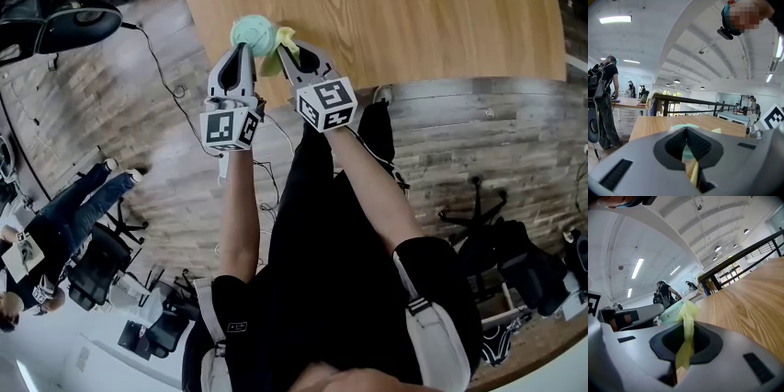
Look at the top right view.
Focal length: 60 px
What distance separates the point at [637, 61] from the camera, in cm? ~251 centimetres
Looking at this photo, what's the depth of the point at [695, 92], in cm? ~655 centimetres
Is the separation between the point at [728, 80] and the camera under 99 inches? No
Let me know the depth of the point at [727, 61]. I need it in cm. ~265 centimetres
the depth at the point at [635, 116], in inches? ~69 inches
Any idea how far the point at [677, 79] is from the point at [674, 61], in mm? ~1406 millimetres
